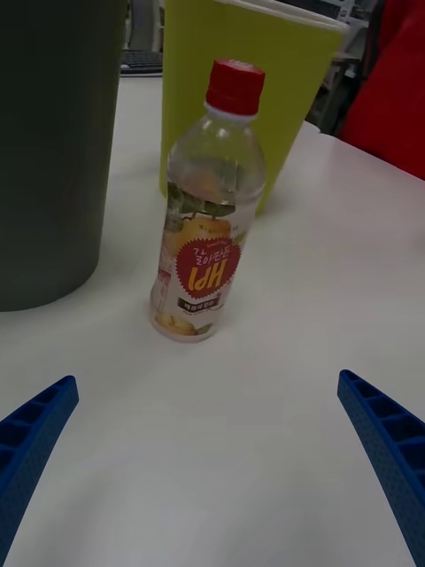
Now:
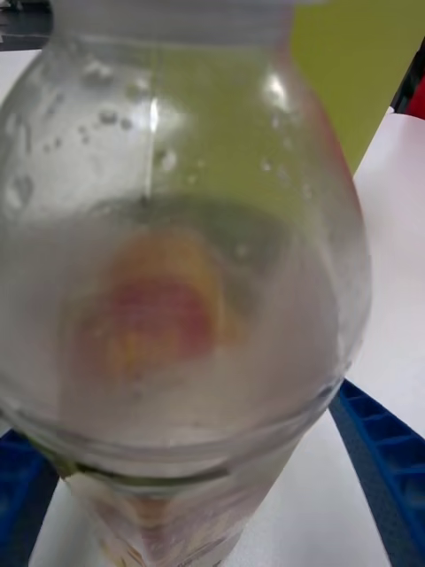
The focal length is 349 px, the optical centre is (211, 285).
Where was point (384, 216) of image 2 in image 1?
[303, 198]
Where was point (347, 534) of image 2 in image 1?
[268, 328]
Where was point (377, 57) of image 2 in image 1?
[289, 104]
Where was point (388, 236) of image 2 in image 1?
[303, 209]
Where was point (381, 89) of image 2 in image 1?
[292, 120]
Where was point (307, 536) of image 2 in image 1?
[250, 327]
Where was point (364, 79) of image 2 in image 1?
[283, 114]
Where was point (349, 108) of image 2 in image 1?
[276, 128]
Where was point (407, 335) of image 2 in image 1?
[307, 258]
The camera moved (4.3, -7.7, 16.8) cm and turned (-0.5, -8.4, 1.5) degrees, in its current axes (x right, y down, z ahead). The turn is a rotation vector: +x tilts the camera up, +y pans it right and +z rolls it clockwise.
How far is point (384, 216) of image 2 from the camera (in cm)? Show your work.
Same point in image 1: (303, 198)
Lens distortion: small
With the camera's turn undone = (303, 198) rotated by (0.5, 8.4, -1.5) degrees = (358, 187)
Parallax in y = 187 - 216 = -29 px
Pixels from centre = 187 - 285 = -98 px
Depth = (focal length × move down - pixels from centre × move ahead) / parallax = (349 × (-7.7) - (-98) × 16.8) / (-29) = (-2687.3 - (-1646.4)) / (-29) = -1040.9 / (-29) = 35.9 cm
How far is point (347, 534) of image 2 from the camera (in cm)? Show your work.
Same point in image 1: (268, 328)
Lens distortion: small
With the camera's turn undone = (268, 328) rotated by (0.5, 8.4, -1.5) degrees = (323, 324)
Parallax in y = 324 - 534 = -210 px
Pixels from centre = 324 - 285 = 39 px
Depth = (focal length × move down - pixels from centre × move ahead) / parallax = (349 × (-7.7) - 39 × 16.8) / (-210) = (-2687.3 - 655.2) / (-210) = -3342.5 / (-210) = 15.9 cm
